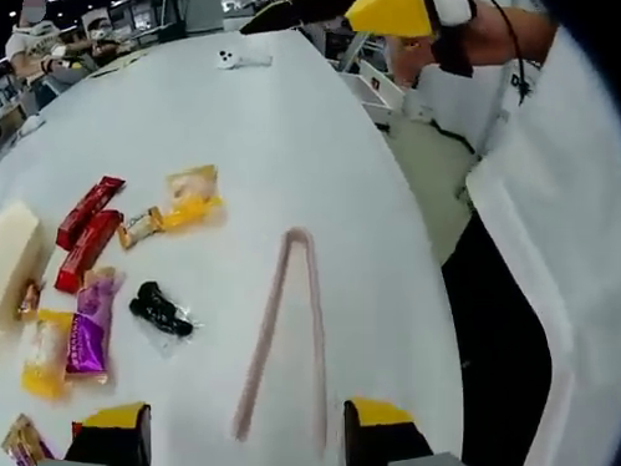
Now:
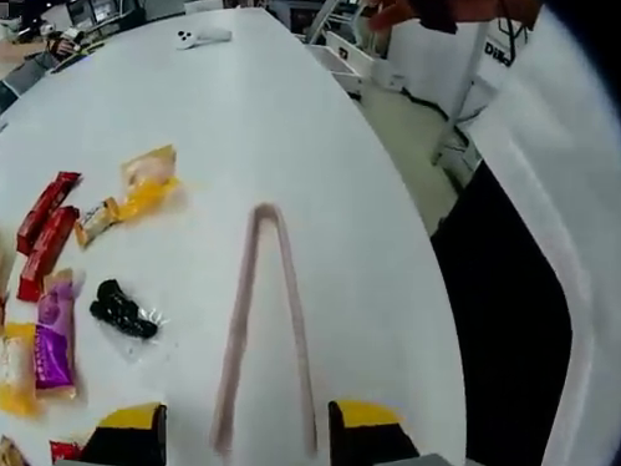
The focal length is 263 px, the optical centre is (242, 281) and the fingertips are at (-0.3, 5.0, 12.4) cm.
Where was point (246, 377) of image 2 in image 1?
[269, 377]
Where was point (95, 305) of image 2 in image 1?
[134, 303]
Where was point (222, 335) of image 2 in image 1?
[251, 340]
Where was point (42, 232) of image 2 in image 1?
[86, 230]
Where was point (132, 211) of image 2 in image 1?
[175, 222]
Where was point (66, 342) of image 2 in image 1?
[103, 332]
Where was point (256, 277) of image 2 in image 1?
[285, 291]
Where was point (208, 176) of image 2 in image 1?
[245, 196]
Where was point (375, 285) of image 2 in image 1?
[387, 306]
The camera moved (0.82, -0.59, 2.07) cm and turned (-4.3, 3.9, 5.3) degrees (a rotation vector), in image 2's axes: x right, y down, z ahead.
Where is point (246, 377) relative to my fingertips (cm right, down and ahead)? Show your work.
Match in image 1: (269, 377)
Lens distortion: small
Without the rotation = (269, 377) rotated by (4.3, -3.9, -5.3) degrees = (258, 353)
Shift in y = 353 - 377 = -24 px
Pixels from centre = 353 - 281 = 72 px
Depth = (focal length × move down - pixels from centre × move ahead) / shift = (263 × (-0.59) - 72 × 2.07) / (-24) = (-155.17 - 149.04) / (-24) = -304.21 / (-24) = 12.7 cm
Right of the camera ≈ 0.2 cm
Down from the camera ≈ 4.9 cm
From the fingertips = (right, down, depth) - fingertips = (0.2, 4.9, 12.7) - (-0.3, 5.0, 12.4) = (0.5, -0.1, 0.3) cm
Is that point where the fingertips would close? yes
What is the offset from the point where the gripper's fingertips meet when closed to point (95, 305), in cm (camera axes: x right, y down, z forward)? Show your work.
Match in image 1: (134, 303)
Lens distortion: too large to triangulate
Depth by eye ≈ 14.5 cm
Right of the camera ≈ -9.2 cm
Down from the camera ≈ 1.5 cm
From the fingertips = (right, down, depth) - fingertips = (-9.2, 1.5, 14.5) - (-0.3, 5.0, 12.4) = (-8.9, -3.5, 2.1) cm
Is that point where the fingertips would close? no
